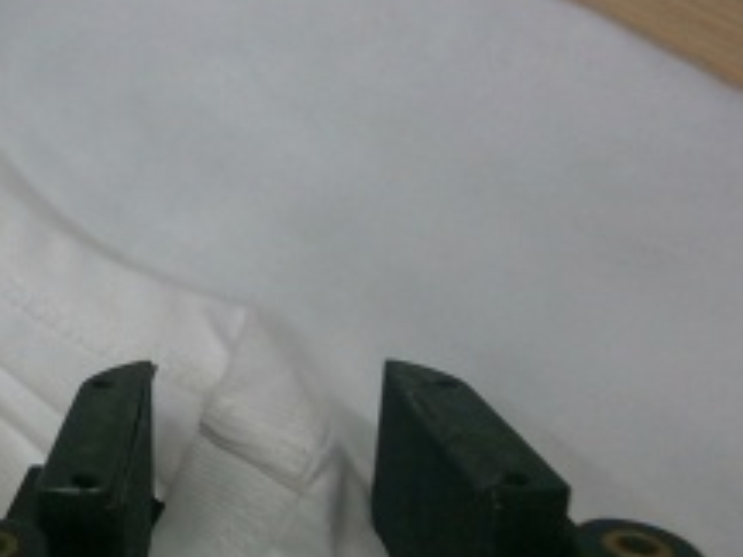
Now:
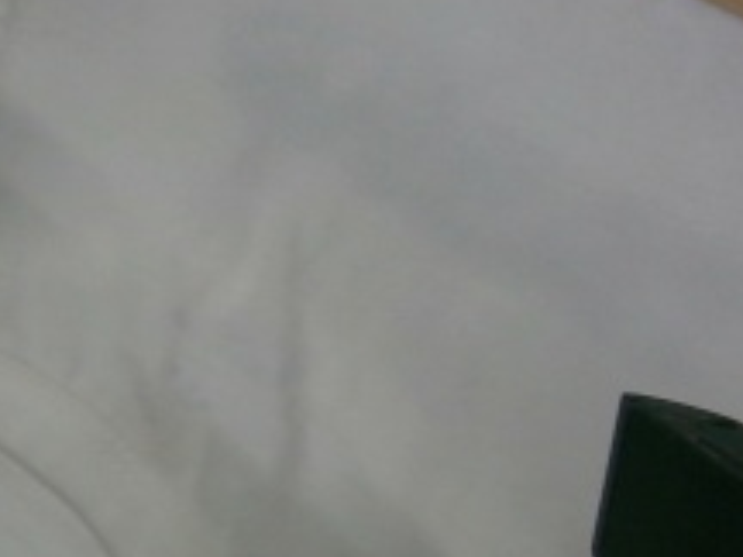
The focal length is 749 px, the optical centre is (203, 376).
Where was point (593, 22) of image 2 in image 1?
[500, 21]
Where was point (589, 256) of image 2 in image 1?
[465, 344]
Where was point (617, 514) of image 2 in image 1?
on the gripper
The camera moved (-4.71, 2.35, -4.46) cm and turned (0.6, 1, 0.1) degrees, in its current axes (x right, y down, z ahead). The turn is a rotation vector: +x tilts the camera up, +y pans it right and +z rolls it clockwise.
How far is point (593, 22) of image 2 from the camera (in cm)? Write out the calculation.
Same point in image 1: (500, 21)
Lens distortion: small
Without the rotation = (500, 21) rotated by (-0.6, -1, -0.1) degrees = (483, 32)
Parallax in x = 483 - 593 = -110 px
Pixels from centre = 483 - 203 = 280 px
Depth = (focal length * move right - pixels from centre * move ahead) / parallax = (749 * (-4.71) - 280 * (-4.46)) / (-110) = (-3527.79 - (-1248.8)) / (-110) = -2278.99 / (-110) = 20.7 cm
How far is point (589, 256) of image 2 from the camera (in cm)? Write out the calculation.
Same point in image 1: (465, 344)
Lens distortion: small
Without the rotation = (465, 344) rotated by (-0.6, -1, -0.1) degrees = (450, 352)
Parallax in x = 450 - 589 = -139 px
Pixels from centre = 450 - 203 = 247 px
Depth = (focal length * move right - pixels from centre * move ahead) / parallax = (749 * (-4.71) - 247 * (-4.46)) / (-139) = (-3527.79 - (-1101.62)) / (-139) = -2426.17 / (-139) = 17.5 cm
